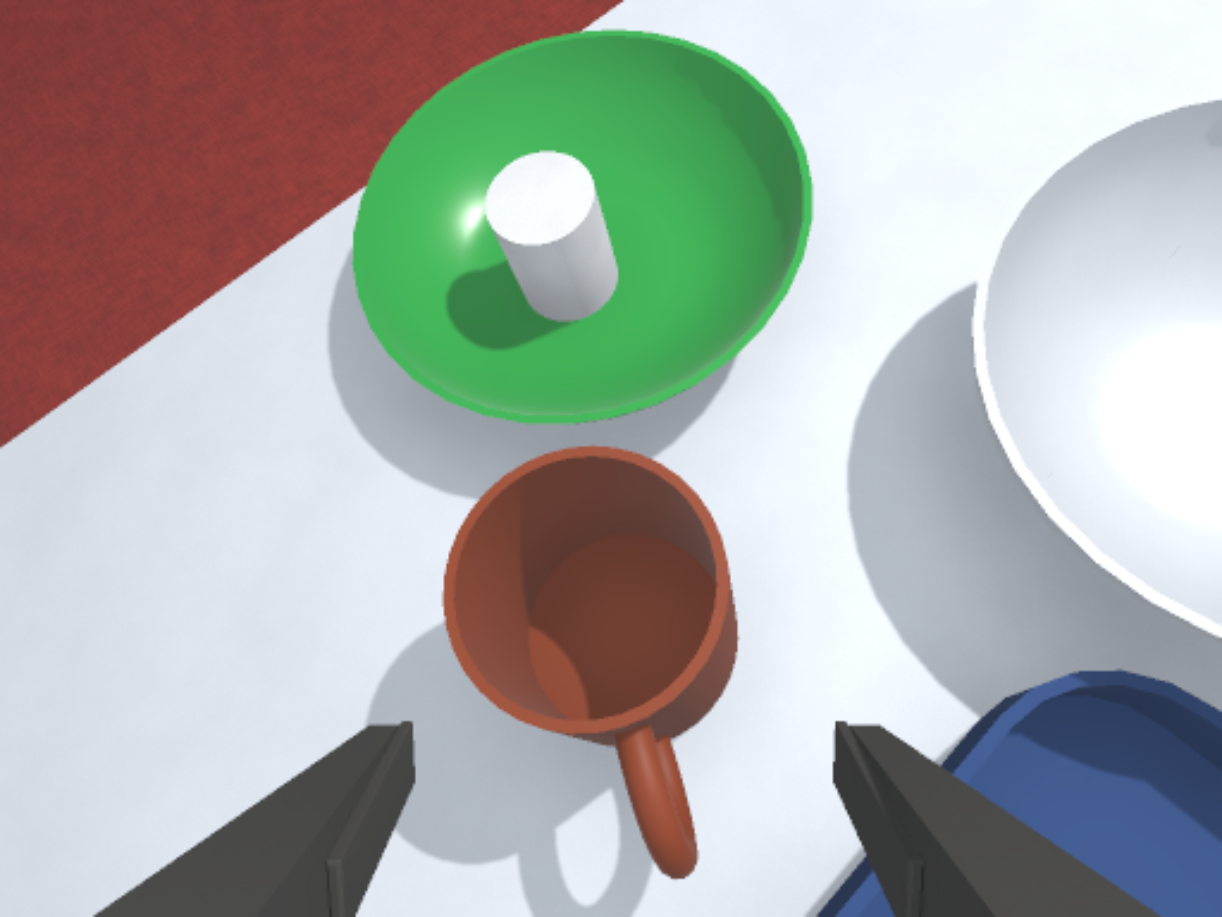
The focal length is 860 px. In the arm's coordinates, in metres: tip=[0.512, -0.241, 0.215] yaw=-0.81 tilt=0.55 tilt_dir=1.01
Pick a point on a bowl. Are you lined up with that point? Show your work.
Bowl: pixel (667, 206)
Where the gripper would land: (695, 769)
Offset right in the image ≈ -0.003 m
Offset up in the image ≈ 0.213 m
Image right, in the arm's axes = (cos(yaw), sin(yaw)) = (cos(-0.81), sin(-0.81)) = (0.689, -0.724)
Image up, in the arm's axes = (-sin(yaw), cos(yaw)) = (0.724, 0.689)
Move = offset right · image right + offset up · image up = -0.003 · (0.689, -0.724) + 0.213 · (0.724, 0.689) = (0.152, 0.149) m
Target = tip + move = (0.512, -0.241) + (0.152, 0.149) = (0.664, -0.092) m
Distance to move = √(0.152² + 0.149²) = 0.213 m
Lined up (within 0.02 m)? 0.213 ≥ 0.02, so no
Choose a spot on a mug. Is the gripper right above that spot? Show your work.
Mug: pixel (600, 617)
Where the gripper would land: (695, 769)
Offset right in the image ≈ -0.029 m
Offset up in the image ≈ 0.049 m
Image right, in the arm's axes = (cos(yaw), sin(yaw)) = (cos(-0.81), sin(-0.81)) = (0.689, -0.724)
Image up, in the arm's axes = (-sin(yaw), cos(yaw)) = (0.724, 0.689)
Move = offset right · image right + offset up · image up = -0.029 · (0.689, -0.724) + 0.049 · (0.724, 0.689) = (0.015, 0.055) m
Target = tip + move = (0.512, -0.241) + (0.015, 0.055) = (0.527, -0.186) m
Distance to move = √(0.015² + 0.055²) = 0.057 m
Lined up (within 0.02 m)? 0.057 ≥ 0.02, so no
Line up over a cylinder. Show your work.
Cylinder: pixel (552, 235)
Where the gripper would land: (695, 769)
Offset right in the image ≈ -0.037 m
Offset up in the image ≈ 0.167 m
Image right, in the arm's axes = (cos(yaw), sin(yaw)) = (cos(-0.81), sin(-0.81)) = (0.689, -0.724)
Image up, in the arm's axes = (-sin(yaw), cos(yaw)) = (0.724, 0.689)
Move = offset right · image right + offset up · image up = -0.037 · (0.689, -0.724) + 0.167 · (0.724, 0.689) = (0.095, 0.142) m
Target = tip + move = (0.512, -0.241) + (0.095, 0.142) = (0.607, -0.099) m
Distance to move = √(0.095² + 0.142²) = 0.171 m
Lined up before moving (within 0.02 m)? 0.171 ≥ 0.02, so no
